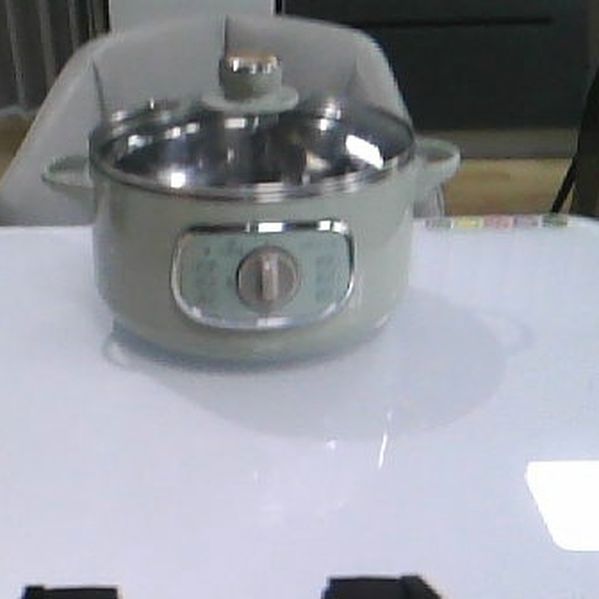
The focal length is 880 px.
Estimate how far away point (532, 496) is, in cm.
50.4
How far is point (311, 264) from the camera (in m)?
0.56
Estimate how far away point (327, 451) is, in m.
0.54
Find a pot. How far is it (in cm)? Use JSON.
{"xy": [252, 232], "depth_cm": 54.9}
